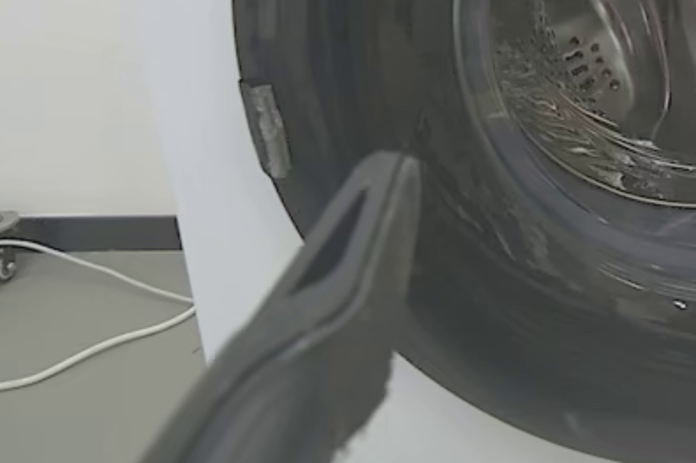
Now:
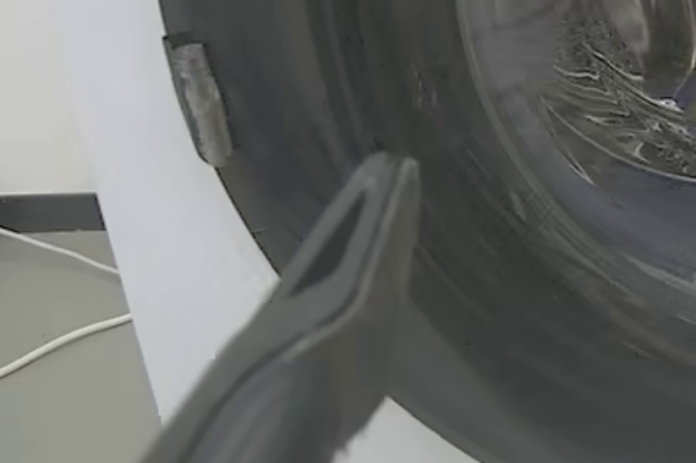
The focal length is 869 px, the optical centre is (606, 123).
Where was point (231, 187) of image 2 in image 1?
[287, 198]
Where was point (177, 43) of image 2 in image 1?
[251, 84]
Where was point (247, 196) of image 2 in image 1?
[297, 201]
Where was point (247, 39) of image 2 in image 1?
[303, 82]
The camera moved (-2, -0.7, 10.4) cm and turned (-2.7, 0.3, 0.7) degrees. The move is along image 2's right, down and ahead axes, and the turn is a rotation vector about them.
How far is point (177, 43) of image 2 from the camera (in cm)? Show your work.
In image 1: (251, 84)
Lens distortion: small
With the camera's turn undone = (251, 84) rotated by (2.7, -0.3, -0.7) degrees = (244, 47)
Disparity in x = 244 - 177 = 67 px
Pixels from centre = 244 - 606 = -362 px
Depth = (focal length * move right - pixels from centre * move ahead) / disparity = (869 * (-2) - (-362) * 10.4) / 67 = (-1738 - (-3764.8)) / 67 = 2026.8 / 67 = 30.3 cm
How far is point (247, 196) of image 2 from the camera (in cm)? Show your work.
In image 1: (297, 201)
Lens distortion: small
With the camera's turn undone = (297, 201) rotated by (2.7, -0.3, -0.7) degrees = (294, 164)
Disparity in x = 294 - 247 = 47 px
Pixels from centre = 294 - 606 = -312 px
Depth = (focal length * move right - pixels from centre * move ahead) / disparity = (869 * (-2) - (-312) * 10.4) / 47 = (-1738 - (-3244.8)) / 47 = 1506.8 / 47 = 32.1 cm
